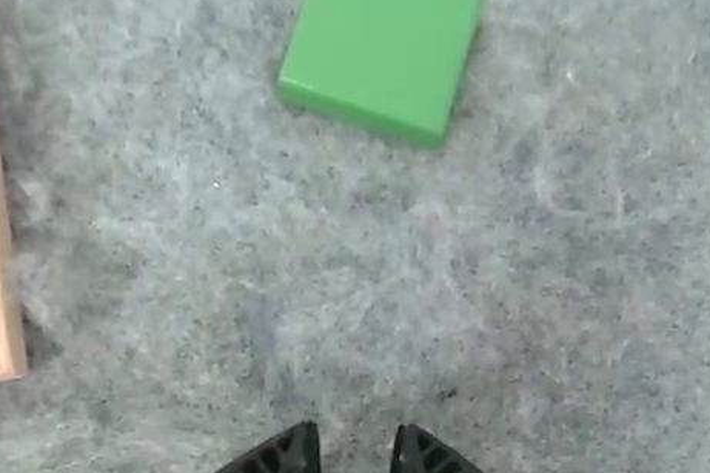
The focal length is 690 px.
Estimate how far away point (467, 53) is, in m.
0.15
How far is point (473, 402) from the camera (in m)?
0.15
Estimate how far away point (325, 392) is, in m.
0.15
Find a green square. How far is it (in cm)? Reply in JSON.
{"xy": [376, 59], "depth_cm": 14.3}
